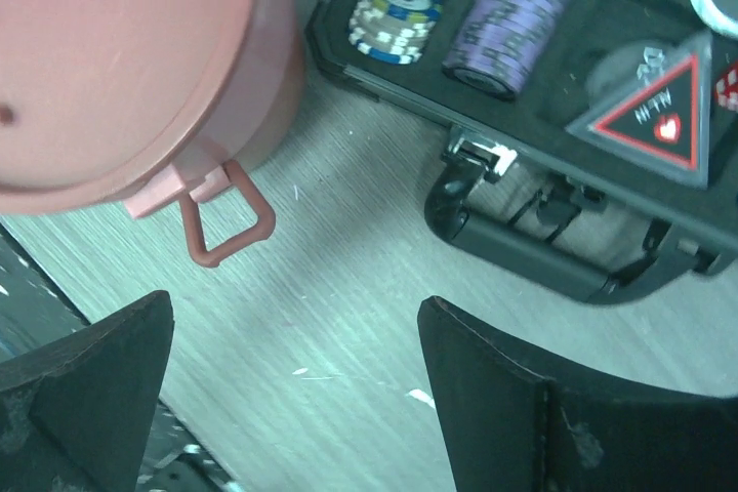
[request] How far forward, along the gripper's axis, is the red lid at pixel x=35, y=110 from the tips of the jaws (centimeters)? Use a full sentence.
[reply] The forward distance from the fingertips along the approach axis to the red lid at pixel x=35, y=110 is 3.6 cm.
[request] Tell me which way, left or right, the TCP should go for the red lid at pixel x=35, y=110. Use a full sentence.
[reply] From the hand's current position, the red lid at pixel x=35, y=110 is to the left.
